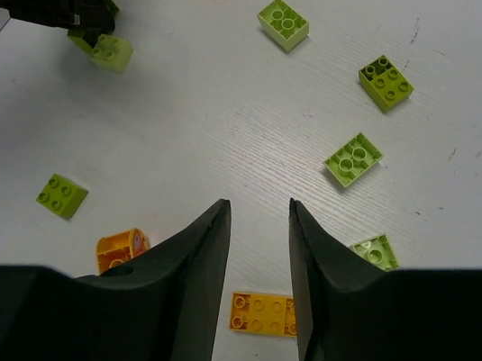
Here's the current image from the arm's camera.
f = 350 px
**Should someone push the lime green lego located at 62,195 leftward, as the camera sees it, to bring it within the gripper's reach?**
no

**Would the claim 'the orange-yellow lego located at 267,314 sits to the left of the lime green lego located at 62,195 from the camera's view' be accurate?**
no

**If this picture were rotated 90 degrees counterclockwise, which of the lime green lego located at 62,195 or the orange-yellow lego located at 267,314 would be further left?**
the lime green lego

